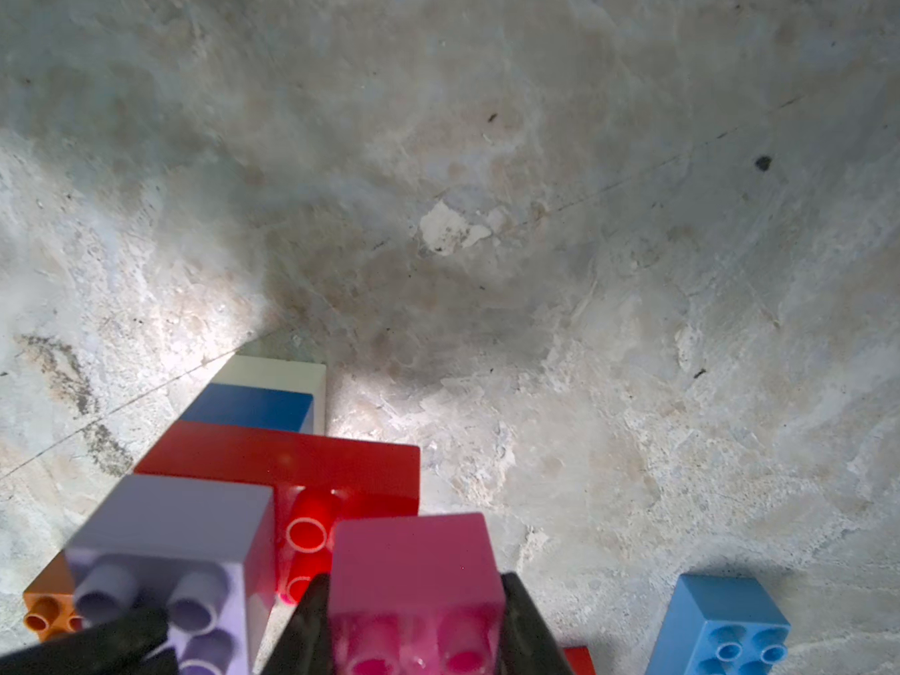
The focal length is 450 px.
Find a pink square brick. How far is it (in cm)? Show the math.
Location: (416, 586)
Edges: (331, 629), (501, 618)
Span in the image = sqrt((501 - 331)^2 + (629 - 618)^2) = 170 px
Physical span ≈ 3.0 cm
Depth = focal length * physical span / span in the image = 450 * 3.0 / 170 = 7.9 cm
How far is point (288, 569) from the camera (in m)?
0.105
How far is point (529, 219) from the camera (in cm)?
13.1
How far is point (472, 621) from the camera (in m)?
0.079
